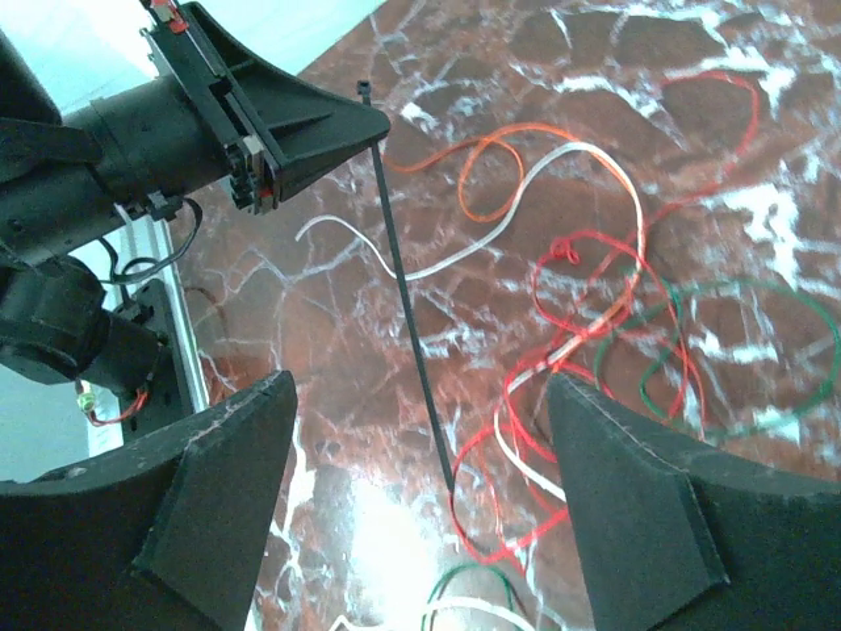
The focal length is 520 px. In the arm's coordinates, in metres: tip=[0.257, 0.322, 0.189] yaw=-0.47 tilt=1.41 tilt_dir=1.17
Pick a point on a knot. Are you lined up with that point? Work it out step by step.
Knot: pixel (561, 246)
Going straight down, the gripper lands at: (538, 494)
Gap right in the picture ~ 0.035 m
Gap up in the picture ~ 0.159 m
Picture right, in the arm's axes = (cos(yaw), sin(yaw)) = (cos(-0.47), sin(-0.47)) = (0.892, -0.453)
Picture up, in the arm's axes = (-sin(yaw), cos(yaw)) = (0.453, 0.892)
Move = gap right * picture right + gap up * picture up = 0.035 * (0.892, -0.453) + 0.159 * (0.453, 0.892) = (0.103, 0.126) m
Goal = tip + move = (0.257, 0.322) + (0.103, 0.126) = (0.360, 0.448) m
Length of the move = sqrt(0.103**2 + 0.126**2) = 0.163 m
Lined up (within 0.02 m)? 0.163 >= 0.02, so no
